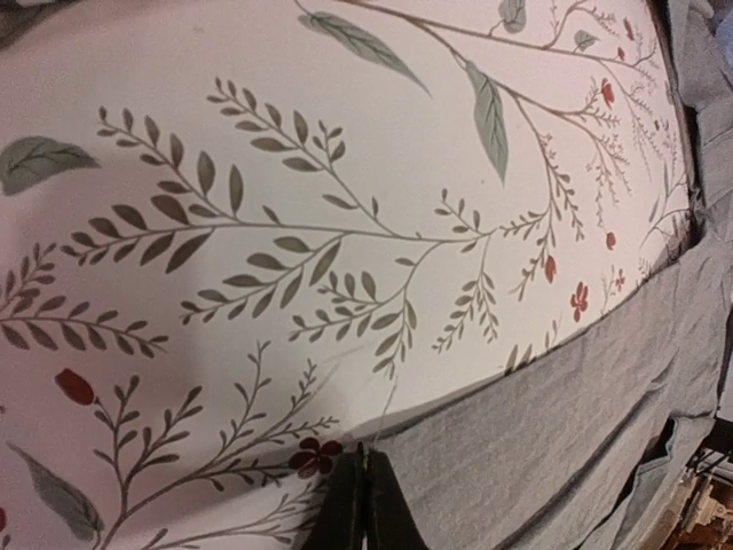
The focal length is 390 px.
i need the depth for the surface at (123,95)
About 6.5 cm

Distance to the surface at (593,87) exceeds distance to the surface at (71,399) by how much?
About 8.1 cm

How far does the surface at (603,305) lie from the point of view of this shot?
About 16.6 cm

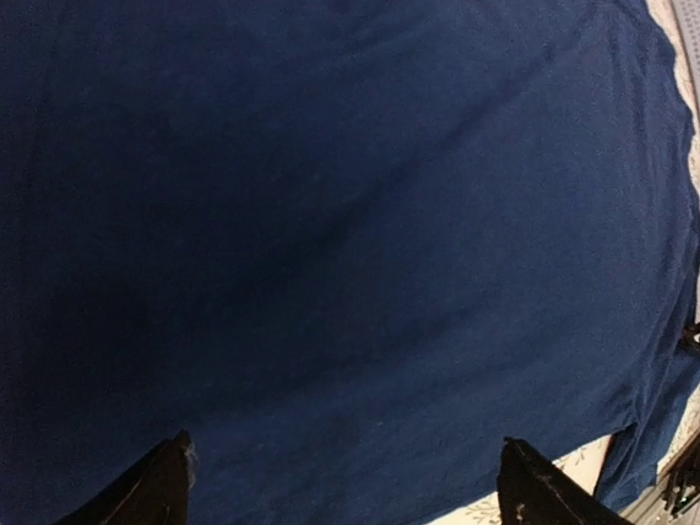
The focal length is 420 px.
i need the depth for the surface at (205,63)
About 13.2 cm

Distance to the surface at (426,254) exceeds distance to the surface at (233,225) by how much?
About 3.9 cm

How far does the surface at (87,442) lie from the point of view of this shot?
About 11.4 cm

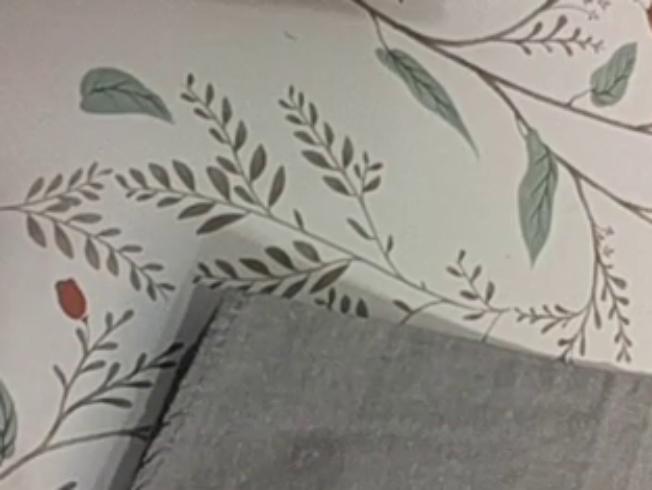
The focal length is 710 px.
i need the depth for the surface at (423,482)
About 19.9 cm

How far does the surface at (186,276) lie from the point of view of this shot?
About 16.8 cm

